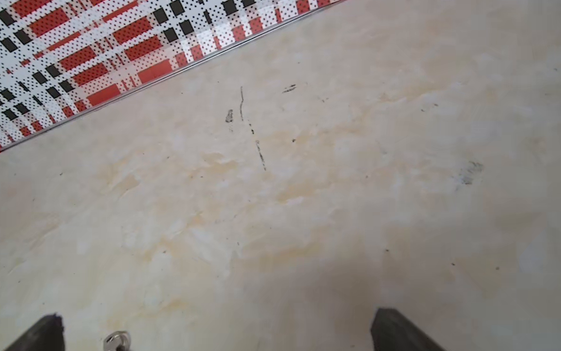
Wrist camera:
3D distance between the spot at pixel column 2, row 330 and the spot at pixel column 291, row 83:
38.6 cm
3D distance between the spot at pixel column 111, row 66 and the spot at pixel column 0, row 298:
38.2 cm
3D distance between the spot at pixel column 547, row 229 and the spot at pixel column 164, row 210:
28.3 cm
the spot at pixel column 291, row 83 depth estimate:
37.5 cm
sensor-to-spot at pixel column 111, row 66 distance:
51.9 cm
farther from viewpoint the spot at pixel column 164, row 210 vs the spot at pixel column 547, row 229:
The spot at pixel column 164, row 210
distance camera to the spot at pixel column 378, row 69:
34.8 cm
